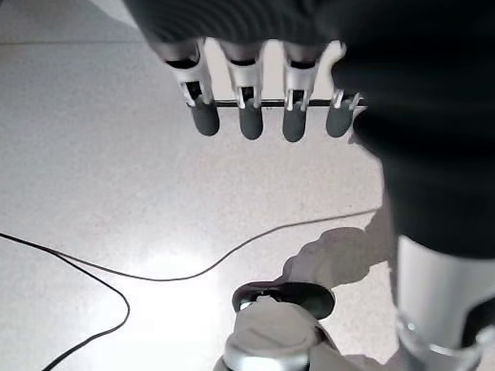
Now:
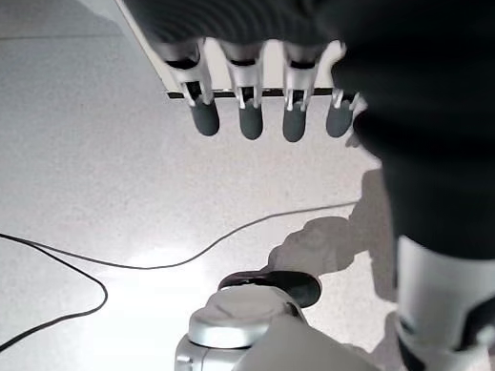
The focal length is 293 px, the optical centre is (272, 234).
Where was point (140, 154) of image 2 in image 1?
[158, 162]
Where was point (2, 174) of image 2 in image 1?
[22, 179]
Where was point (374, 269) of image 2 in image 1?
[387, 282]
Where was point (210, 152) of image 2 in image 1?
[226, 161]
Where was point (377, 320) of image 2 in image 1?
[389, 334]
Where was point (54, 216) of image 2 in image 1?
[73, 222]
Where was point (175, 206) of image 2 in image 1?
[192, 215]
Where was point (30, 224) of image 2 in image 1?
[50, 230]
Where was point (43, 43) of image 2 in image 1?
[63, 48]
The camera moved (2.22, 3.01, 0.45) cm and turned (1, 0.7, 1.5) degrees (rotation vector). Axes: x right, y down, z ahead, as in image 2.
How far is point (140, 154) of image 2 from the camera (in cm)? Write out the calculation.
In image 1: (158, 162)
Lens distortion: small
Corrected for the turn = (158, 162) rotated by (-1, -0.7, -1.5) degrees = (153, 170)
Disparity in y = 170 - 154 = 16 px
Pixels from centre = 170 - 234 = -64 px
Depth = (focal length × move down - pixels from centre × move ahead) / disparity = (293 × 3.01 - (-64) × 0.45) / 16 = (881.93 - (-28.8)) / 16 = 910.73 / 16 = 56.9 cm
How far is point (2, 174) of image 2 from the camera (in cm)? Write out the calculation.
In image 1: (22, 179)
Lens distortion: too large to triangulate
Depth by eye ≈ 57.3 cm
